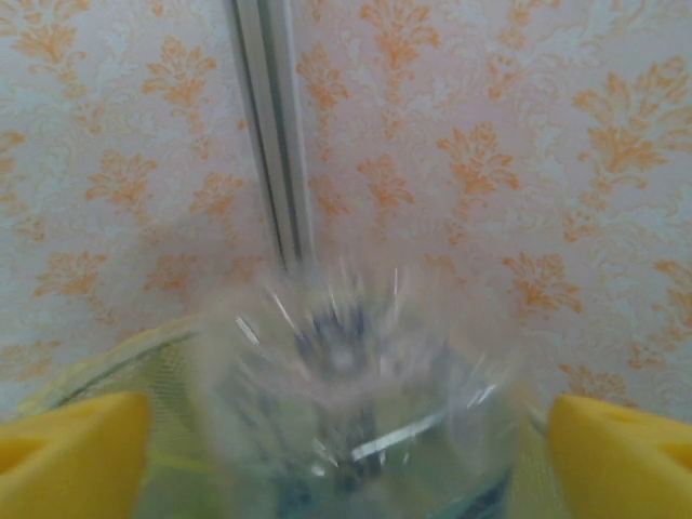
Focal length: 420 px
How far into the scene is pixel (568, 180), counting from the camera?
22.5 centimetres

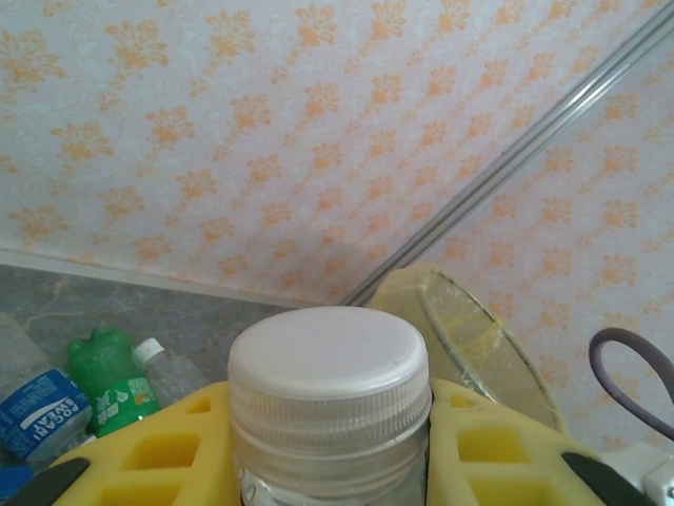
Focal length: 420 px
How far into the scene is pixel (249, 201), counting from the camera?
61.4 centimetres

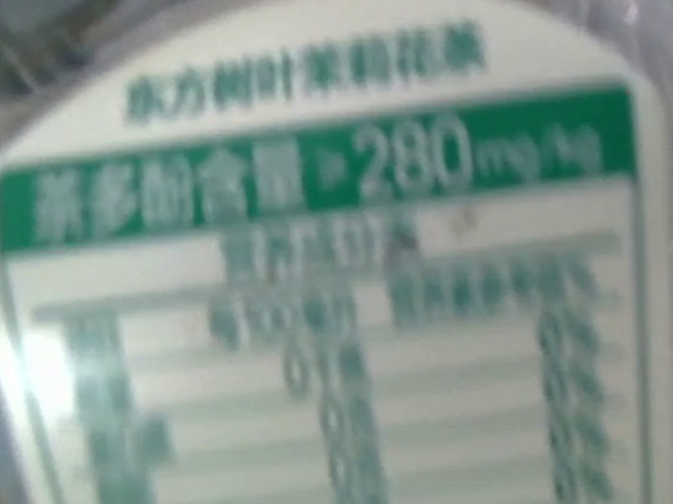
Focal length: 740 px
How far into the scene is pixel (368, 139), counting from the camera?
5.0 centimetres

